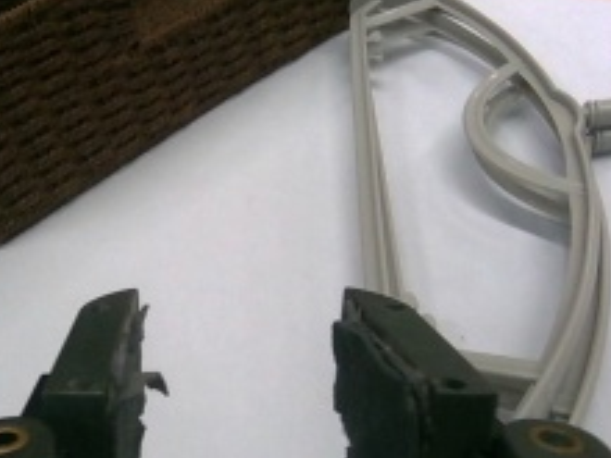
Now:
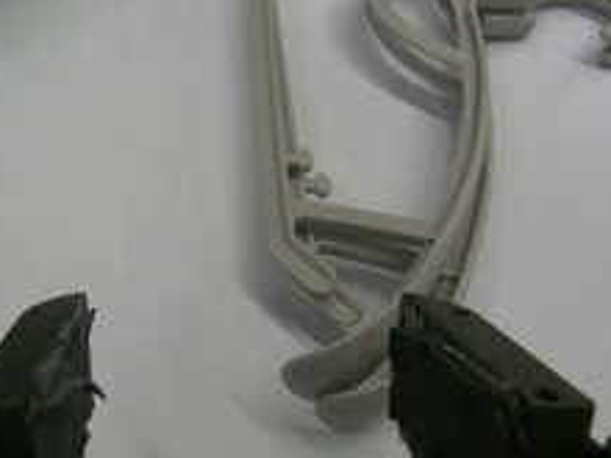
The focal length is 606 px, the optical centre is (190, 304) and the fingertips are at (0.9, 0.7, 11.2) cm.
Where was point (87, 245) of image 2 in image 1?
[217, 391]
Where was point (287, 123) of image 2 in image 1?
[390, 252]
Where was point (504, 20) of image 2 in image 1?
out of view
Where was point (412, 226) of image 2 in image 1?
[525, 365]
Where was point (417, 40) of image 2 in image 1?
[515, 170]
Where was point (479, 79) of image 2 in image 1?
[585, 197]
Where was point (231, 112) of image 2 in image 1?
[343, 254]
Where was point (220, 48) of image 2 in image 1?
[333, 193]
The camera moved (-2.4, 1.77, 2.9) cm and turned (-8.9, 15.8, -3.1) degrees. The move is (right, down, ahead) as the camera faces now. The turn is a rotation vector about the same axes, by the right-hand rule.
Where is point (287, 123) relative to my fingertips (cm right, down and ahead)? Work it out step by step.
In image 1: (390, 252)
Lens distortion: small
Without the rotation = (390, 252) rotated by (8.9, -15.8, 3.1) degrees = (223, 166)
Disparity in x = 223 - 287 = -64 px
Pixels from centre = 223 - 190 = 33 px
Depth = (focal length * move right - pixels from centre * move ahead) / disparity = (606 * (-2.4) - 33 * 2.9) / (-64) = (-1454.4 - 95.7) / (-64) = -1550.1 / (-64) = 24.2 cm
Right of the camera = (x - centre x) * depth / focal length = (287 - 190) * 24.2 / 606 = 3.9 cm
Down from the camera = (y - centre y) * depth / focal length = (123 - 304) * 24.2 / 606 = -7.2 cm
From the fingertips = (right, down, depth) - fingertips = (3.9, -7.2, 24.2) - (0.9, 0.7, 11.2) = (3.0, -7.9, 13.0) cm
Between the fingers? no
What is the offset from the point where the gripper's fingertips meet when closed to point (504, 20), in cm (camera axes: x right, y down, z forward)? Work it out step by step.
In image 1: out of view, so can't triangulate
Estimated depth ≈ 28.8 cm
Right of the camera ≈ 15.1 cm
Down from the camera ≈ -13.7 cm
From the fingertips = (right, down, depth) - fingertips = (15.1, -13.7, 28.8) - (0.9, 0.7, 11.2) = (14.2, -14.4, 17.6) cm
Between the fingers? no
